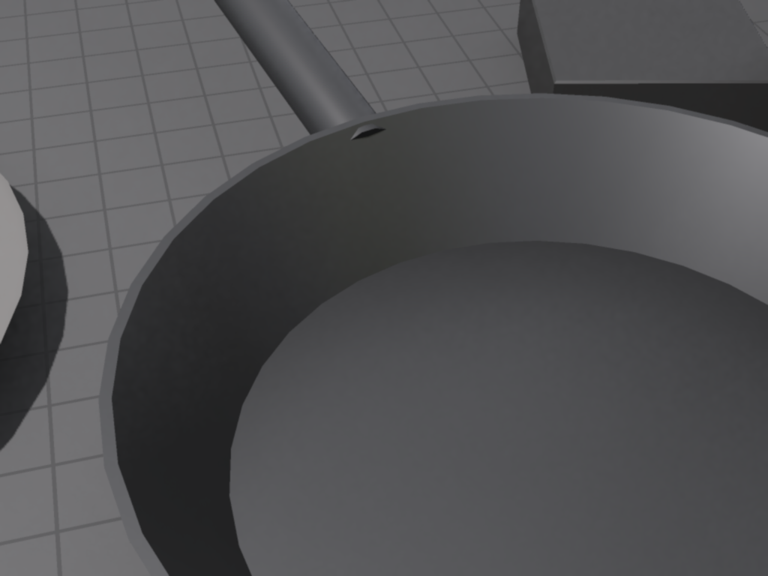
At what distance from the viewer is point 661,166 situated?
0.355m

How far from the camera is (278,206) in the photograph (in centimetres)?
33.0

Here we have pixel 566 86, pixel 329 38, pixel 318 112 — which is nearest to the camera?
pixel 318 112

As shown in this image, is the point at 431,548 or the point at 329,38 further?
the point at 329,38

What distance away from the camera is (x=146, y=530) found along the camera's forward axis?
0.227m

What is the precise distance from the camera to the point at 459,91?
0.448 meters

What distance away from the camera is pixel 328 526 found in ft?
0.906

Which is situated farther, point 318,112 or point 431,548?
point 318,112

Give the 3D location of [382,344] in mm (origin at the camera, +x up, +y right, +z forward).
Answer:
(-17, -1, 327)

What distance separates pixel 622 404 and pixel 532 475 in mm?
39

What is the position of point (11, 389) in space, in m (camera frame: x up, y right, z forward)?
(-0.030, -0.109, 0.317)

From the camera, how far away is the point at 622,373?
0.318 m

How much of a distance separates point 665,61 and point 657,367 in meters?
0.137

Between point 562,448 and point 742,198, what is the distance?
0.359ft

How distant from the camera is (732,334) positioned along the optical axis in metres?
0.331

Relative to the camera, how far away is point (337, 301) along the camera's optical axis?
0.341m

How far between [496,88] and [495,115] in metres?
0.097

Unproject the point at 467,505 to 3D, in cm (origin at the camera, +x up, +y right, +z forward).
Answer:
(-5.6, 2.2, 28.1)

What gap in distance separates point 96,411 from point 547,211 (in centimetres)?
16.0

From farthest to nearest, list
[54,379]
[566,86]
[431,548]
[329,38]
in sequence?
[329,38] > [566,86] > [54,379] > [431,548]

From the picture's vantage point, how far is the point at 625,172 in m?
0.358

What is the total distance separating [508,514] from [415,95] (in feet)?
0.709
